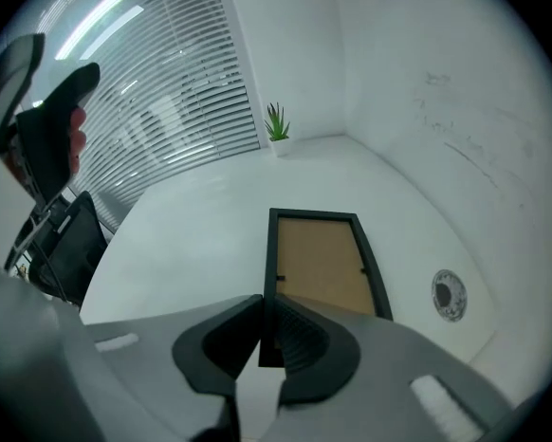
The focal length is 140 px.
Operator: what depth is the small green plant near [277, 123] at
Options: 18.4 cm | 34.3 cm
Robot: 34.3 cm
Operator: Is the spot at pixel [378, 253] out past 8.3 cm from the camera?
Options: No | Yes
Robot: Yes
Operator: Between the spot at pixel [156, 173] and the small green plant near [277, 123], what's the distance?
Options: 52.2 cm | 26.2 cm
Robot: 52.2 cm
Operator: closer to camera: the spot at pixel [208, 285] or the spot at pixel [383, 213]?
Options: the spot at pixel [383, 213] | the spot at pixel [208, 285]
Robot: the spot at pixel [208, 285]
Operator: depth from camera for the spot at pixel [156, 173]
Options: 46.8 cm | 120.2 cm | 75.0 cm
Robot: 46.8 cm
